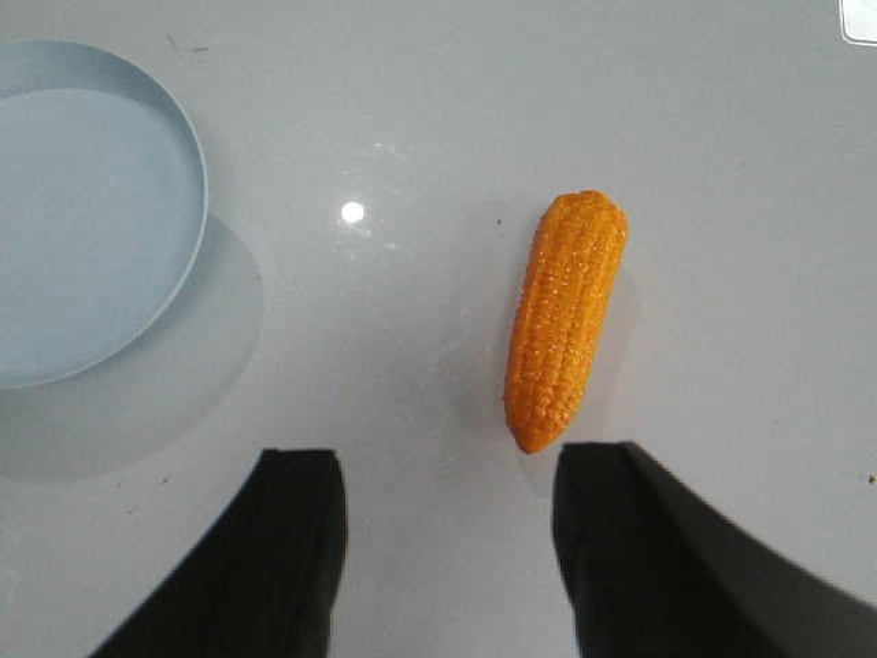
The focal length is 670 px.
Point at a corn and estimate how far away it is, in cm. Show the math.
Position in the image: (580, 239)
Endpoints: (522, 449), (593, 190)
Size in the image = sqrt((593 - 522)**2 + (449 - 190)**2) = 269 px
Real size ~ 13.5 cm
Distance = focal length * real size / size in the image = 670 * 13.5 / 269 = 33.6 cm
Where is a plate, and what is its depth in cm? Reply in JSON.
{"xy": [102, 158], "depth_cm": 42.0}
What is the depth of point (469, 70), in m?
0.429
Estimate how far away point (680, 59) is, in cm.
42.1
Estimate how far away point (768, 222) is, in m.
0.375
